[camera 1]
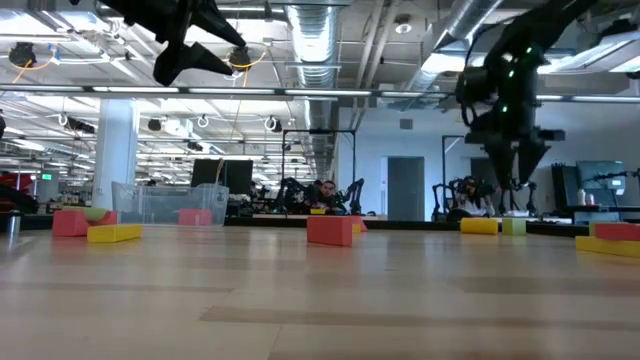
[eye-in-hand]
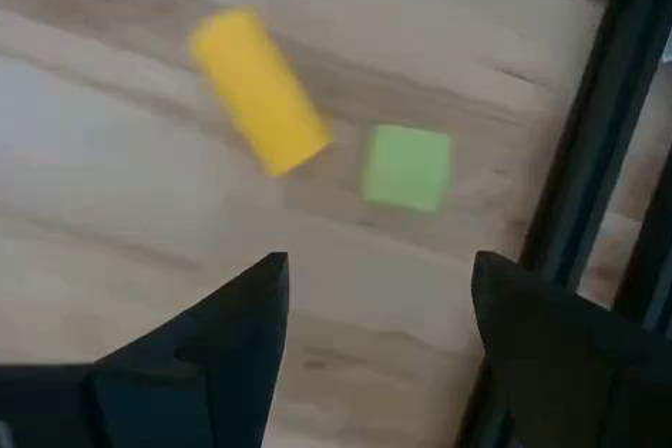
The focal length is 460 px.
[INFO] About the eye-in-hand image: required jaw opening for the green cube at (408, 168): 3.2 cm
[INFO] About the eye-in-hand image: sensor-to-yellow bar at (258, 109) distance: 17.2 cm
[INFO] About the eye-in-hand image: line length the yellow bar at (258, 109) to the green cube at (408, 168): 6.1 cm
